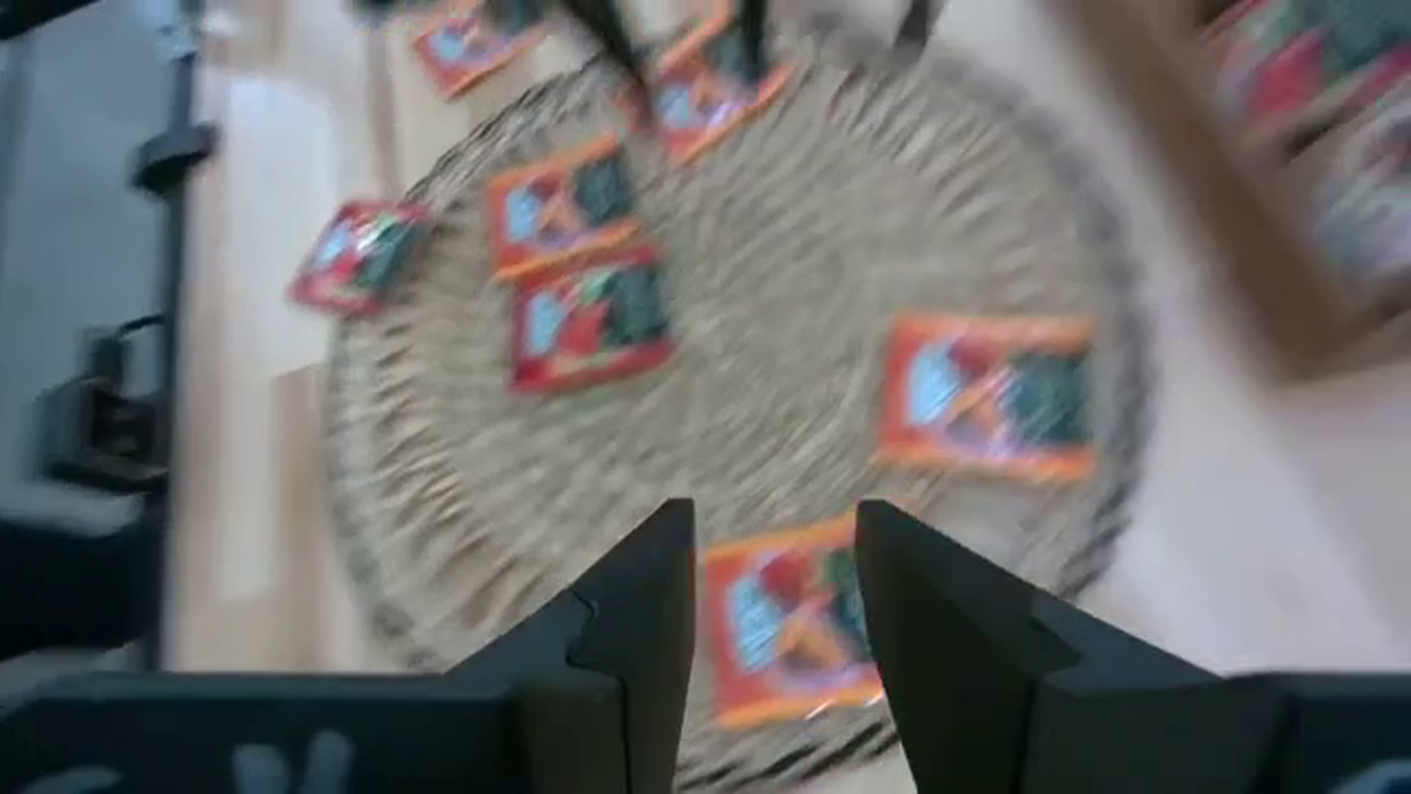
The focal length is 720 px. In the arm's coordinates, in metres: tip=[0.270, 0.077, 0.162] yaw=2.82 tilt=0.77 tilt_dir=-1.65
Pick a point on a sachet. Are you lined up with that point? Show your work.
Sachet: pixel (783, 629)
Where the gripper would land if lowered straight down: (840, 620)
Gap right in the image ≈ -0.021 m
Gap up in the image ≈ -0.003 m
Image right, in the arm's axes = (cos(yaw), sin(yaw)) = (cos(2.82), sin(2.82)) = (-0.949, 0.316)
Image up, in the arm's axes = (-sin(yaw), cos(yaw)) = (-0.316, -0.949)
Move = gap right × image right + gap up × image up = -0.021 × (-0.949, 0.316) + (-0.003) × (-0.316, -0.949) = (0.021, -0.004) m
New position = tip + move = (0.270, 0.077) + (0.021, -0.004) = (0.291, 0.073) m
Distance to move = √(0.021² + (-0.004)²) = 0.021 m
Lined up (within 0.02 m)? 0.021 ≥ 0.02, so no
